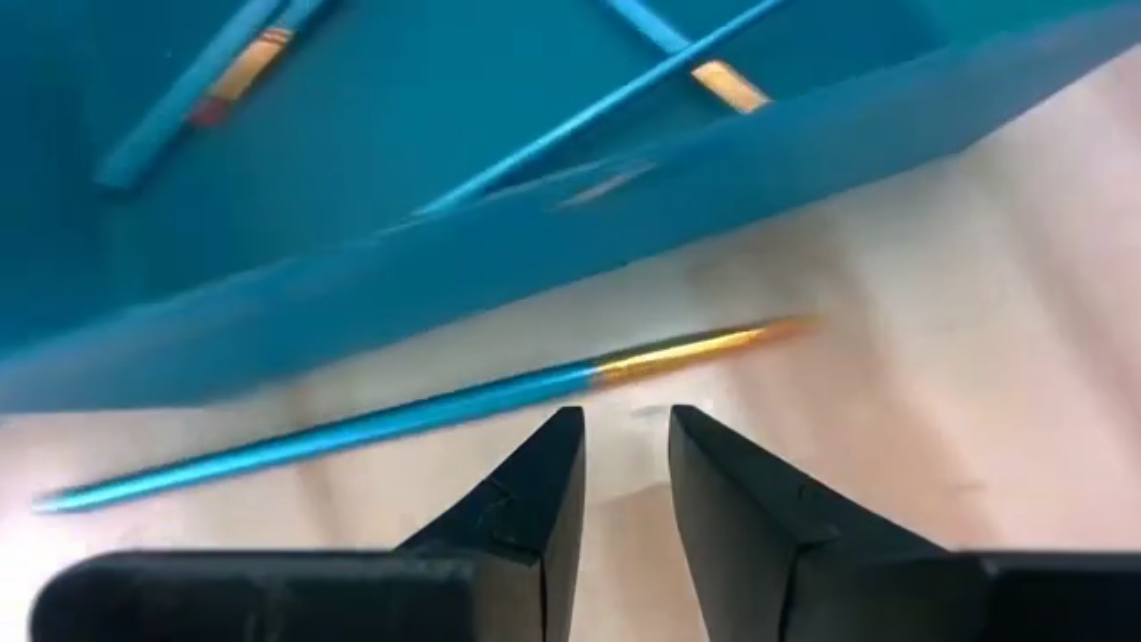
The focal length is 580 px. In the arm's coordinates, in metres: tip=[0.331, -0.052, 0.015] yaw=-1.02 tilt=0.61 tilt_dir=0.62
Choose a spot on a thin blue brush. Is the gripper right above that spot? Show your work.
Thin blue brush: at (410, 409)
Where the gripper would land: (623, 438)
Error right in the image ≈ -0.052 m
Error up in the image ≈ 0.006 m
Image right, in the arm's axes = (cos(yaw), sin(yaw)) = (cos(-1.02), sin(-1.02)) = (0.523, -0.852)
Image up, in the arm's axes = (-sin(yaw), cos(yaw)) = (0.852, 0.523)
Move = error right × image right + error up × image up = -0.052 × (0.523, -0.852) + 0.006 × (0.852, 0.523) = (-0.022, 0.047) m
Target = tip + move = (0.331, -0.052) + (-0.022, 0.047) = (0.309, -0.005) m
Length of the move = √((-0.022)² + 0.047²) = 0.052 m
Lined up (within 0.02 m)? 0.052 ≥ 0.02, so no
